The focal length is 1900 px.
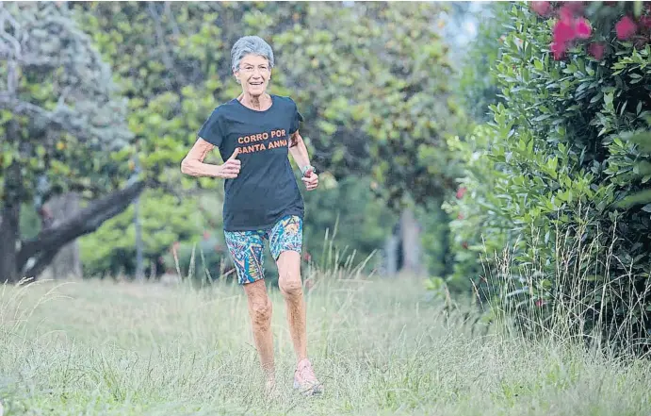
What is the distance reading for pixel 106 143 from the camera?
22359mm

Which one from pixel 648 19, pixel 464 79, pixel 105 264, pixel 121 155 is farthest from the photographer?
pixel 105 264

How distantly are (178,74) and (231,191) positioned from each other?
1330 centimetres

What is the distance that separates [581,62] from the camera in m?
11.6

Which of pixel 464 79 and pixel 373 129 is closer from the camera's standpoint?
pixel 464 79

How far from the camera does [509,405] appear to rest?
31.9ft

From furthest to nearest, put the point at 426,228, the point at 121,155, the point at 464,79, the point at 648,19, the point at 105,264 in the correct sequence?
the point at 105,264 → the point at 426,228 → the point at 121,155 → the point at 464,79 → the point at 648,19

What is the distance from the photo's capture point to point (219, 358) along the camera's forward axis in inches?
500

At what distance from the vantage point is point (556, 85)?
11.9 meters

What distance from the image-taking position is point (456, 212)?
1962 centimetres

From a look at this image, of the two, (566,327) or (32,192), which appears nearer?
(566,327)

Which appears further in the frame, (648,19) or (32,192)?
(32,192)

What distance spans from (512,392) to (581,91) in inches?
96.0

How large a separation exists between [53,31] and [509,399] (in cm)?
1315

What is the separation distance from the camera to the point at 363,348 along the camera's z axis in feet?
47.6

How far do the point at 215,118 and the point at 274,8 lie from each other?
1249 cm

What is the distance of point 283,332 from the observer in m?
16.1

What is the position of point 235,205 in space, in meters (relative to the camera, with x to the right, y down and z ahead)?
(-0.53, -0.02, 11.08)

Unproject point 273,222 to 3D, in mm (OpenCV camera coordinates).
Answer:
(-303, 83, 11117)

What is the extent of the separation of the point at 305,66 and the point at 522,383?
12.7 metres

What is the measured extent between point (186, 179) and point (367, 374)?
40.0ft

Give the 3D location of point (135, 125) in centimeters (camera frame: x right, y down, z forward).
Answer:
(-229, -99, 2286)

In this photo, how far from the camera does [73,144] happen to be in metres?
23.3
